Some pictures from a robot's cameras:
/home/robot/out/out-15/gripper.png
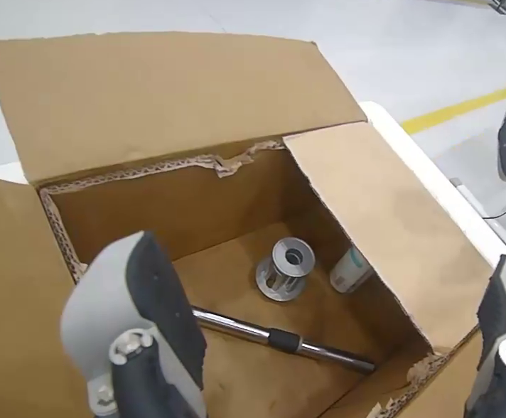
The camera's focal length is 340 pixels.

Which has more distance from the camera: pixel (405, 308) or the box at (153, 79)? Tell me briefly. The box at (153, 79) is more distant.
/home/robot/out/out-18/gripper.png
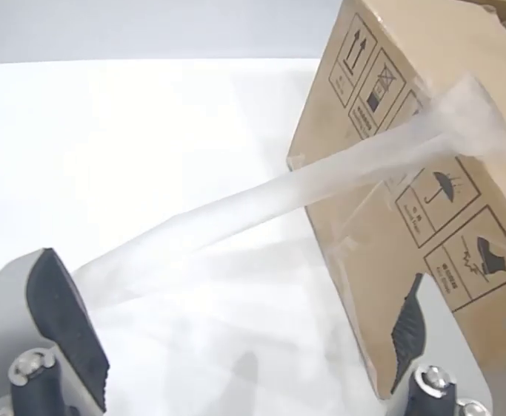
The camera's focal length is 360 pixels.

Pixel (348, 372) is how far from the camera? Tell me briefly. Estimated at 24.8 cm.
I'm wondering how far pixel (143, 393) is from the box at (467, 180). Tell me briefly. Estimated: 22.3 cm.
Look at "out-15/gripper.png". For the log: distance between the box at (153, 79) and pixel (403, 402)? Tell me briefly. approx 31.2 cm
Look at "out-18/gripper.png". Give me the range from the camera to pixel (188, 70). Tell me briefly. Maybe 43.6 cm.
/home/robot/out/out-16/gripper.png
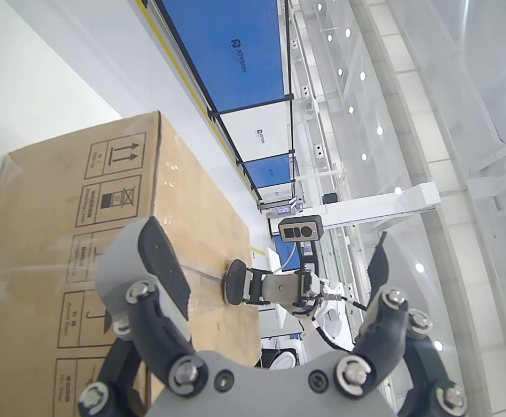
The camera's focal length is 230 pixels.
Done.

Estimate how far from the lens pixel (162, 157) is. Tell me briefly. About 17.7 cm from the camera.
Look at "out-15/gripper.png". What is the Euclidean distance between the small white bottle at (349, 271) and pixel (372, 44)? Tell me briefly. Straight line: 229.1 cm.
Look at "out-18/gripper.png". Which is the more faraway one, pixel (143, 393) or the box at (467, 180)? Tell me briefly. Looks like pixel (143, 393).
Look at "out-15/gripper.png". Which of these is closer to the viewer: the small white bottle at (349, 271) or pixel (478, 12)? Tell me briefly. The small white bottle at (349, 271) sits closer.
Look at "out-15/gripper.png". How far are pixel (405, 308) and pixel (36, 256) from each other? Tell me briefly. It's about 24.3 cm.
